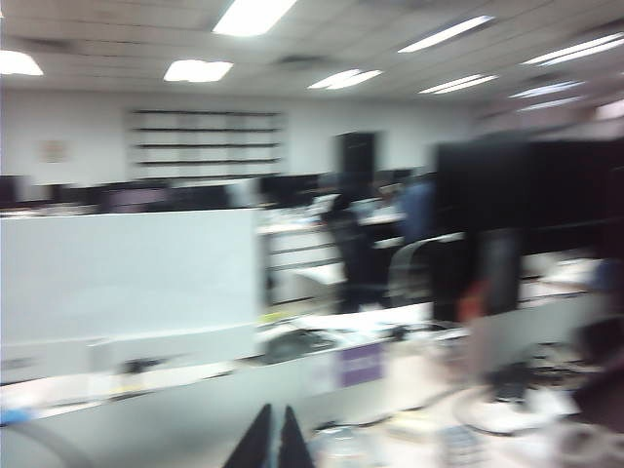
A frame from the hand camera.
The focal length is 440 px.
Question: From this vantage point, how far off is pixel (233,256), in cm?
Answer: 91.7

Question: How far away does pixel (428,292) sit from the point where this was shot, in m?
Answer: 1.235

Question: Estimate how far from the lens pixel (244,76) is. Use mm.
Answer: 5875

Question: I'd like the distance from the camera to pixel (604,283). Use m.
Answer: 1.193

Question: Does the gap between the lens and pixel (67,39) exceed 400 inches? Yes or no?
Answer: no

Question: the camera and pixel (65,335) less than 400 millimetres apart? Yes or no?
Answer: no

